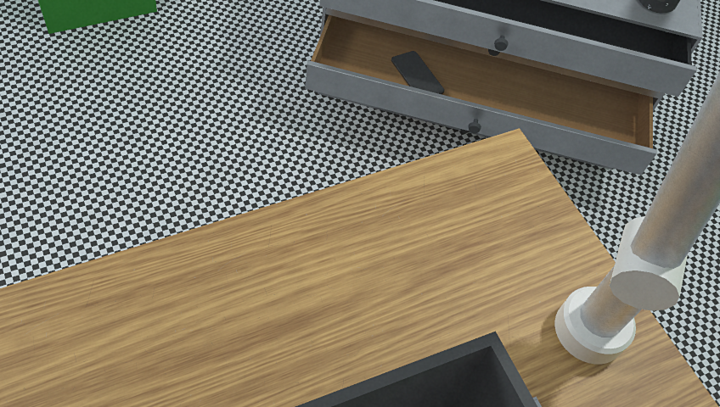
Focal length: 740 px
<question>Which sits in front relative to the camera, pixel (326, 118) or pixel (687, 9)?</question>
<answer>Pixel (687, 9)</answer>
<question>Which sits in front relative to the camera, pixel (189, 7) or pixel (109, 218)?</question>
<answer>Pixel (109, 218)</answer>
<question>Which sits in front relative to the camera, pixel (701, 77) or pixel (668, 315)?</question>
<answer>Pixel (668, 315)</answer>
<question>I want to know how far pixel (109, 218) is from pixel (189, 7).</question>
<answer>About 0.70 m</answer>
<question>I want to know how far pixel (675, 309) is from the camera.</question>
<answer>About 1.64 m</answer>
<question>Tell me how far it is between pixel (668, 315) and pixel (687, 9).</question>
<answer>About 0.66 m</answer>
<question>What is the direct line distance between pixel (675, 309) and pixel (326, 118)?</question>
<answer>About 0.93 m</answer>
